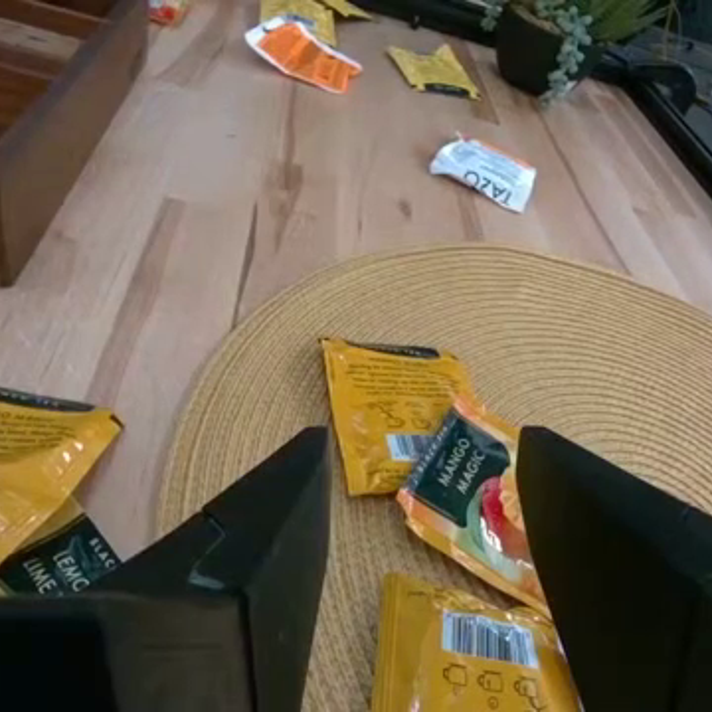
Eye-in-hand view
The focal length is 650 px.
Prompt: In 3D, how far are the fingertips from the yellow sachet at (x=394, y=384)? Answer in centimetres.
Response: 14.3

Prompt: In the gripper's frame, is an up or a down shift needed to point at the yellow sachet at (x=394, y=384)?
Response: down

